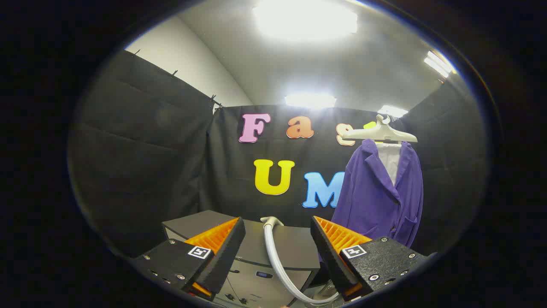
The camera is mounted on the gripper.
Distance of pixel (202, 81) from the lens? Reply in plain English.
About 1.345 m from the camera.

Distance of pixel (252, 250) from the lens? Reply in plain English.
About 0.310 m from the camera.

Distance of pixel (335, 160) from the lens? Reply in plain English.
About 1.033 m from the camera.

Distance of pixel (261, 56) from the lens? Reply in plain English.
About 1.665 m from the camera.

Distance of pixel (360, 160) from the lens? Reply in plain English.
About 0.444 m from the camera.

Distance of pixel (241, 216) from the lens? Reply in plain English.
About 0.956 m from the camera.

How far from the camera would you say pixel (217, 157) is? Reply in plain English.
1.039 m, roughly.

